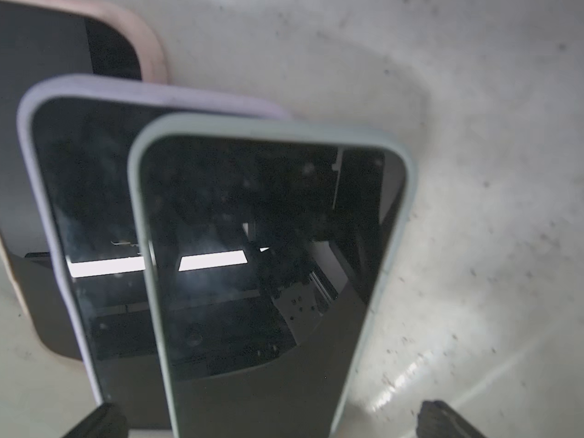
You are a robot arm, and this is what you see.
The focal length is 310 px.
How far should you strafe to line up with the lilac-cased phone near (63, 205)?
left 65 mm
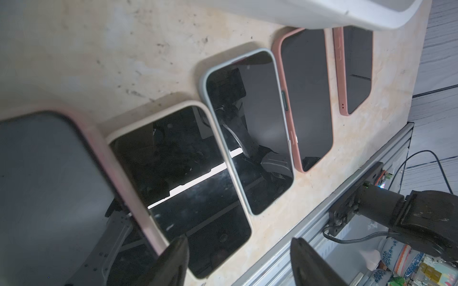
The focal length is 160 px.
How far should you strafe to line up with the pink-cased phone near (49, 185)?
left 99 mm
